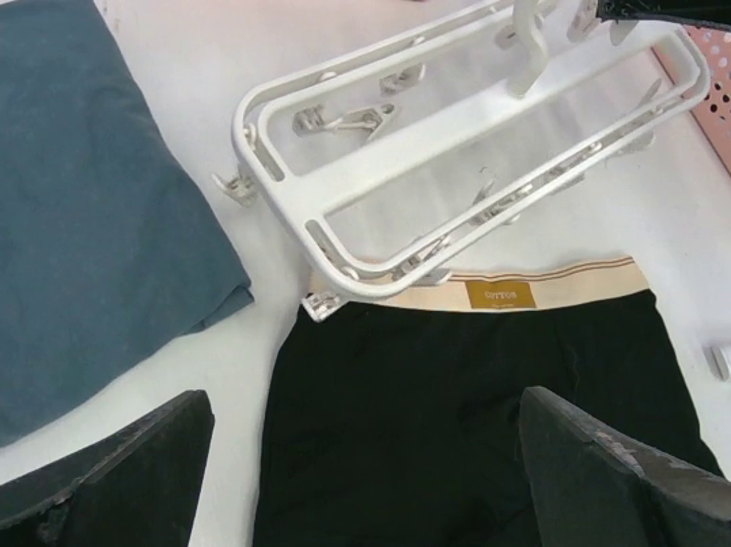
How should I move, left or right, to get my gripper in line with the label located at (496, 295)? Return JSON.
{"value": "right"}

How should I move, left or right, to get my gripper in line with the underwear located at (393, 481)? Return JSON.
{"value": "right"}

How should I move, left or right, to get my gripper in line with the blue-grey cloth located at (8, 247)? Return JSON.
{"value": "left"}

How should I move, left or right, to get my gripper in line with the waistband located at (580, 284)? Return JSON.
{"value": "right"}

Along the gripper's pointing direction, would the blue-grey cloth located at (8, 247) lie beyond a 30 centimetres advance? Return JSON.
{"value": false}

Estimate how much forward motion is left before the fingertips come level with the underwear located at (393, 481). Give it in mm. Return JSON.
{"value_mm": 80}

